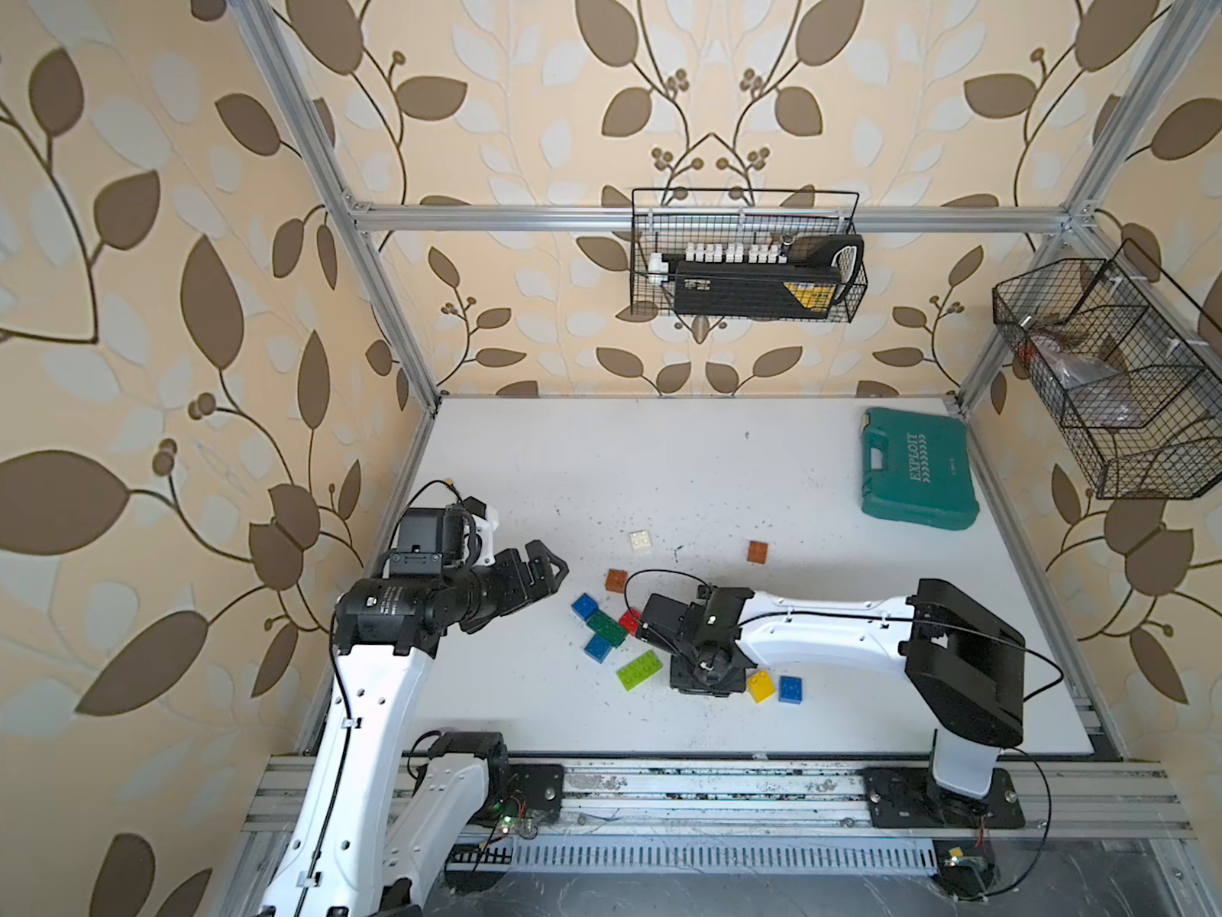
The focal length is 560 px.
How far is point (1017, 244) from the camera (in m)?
0.98
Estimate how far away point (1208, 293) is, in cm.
71.1
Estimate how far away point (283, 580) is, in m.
0.83
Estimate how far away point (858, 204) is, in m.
0.89
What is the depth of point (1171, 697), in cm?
76.8
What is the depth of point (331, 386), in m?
0.93
